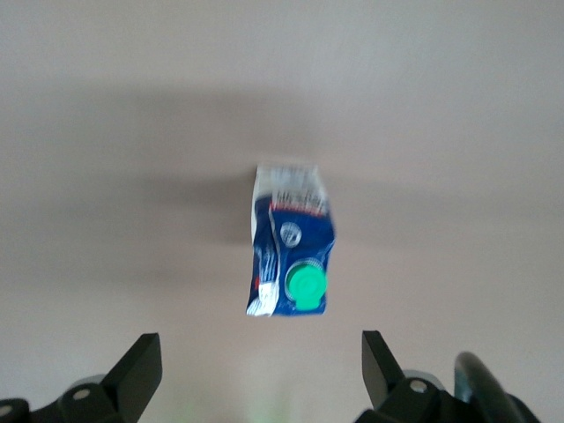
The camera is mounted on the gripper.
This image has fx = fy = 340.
[request] I need the width of the milk at pixel (291, 256). Report lengths in centimeters. Tell me briefly.
[reply] 6.3 cm or so.
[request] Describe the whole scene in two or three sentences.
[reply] A small blue and white carton with a round green cap lies on a plain, pale surface near the middle of the view. Two black gripper fingers come in from the bottom left and bottom right corners. Soft shadows fall across the surface around the carton.
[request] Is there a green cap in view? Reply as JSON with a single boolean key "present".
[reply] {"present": true}
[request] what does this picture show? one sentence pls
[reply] A wrist-camera view of a blue and white drink-style carton with a green cap on a light surface, with black gripper fingers at the bottom edge.
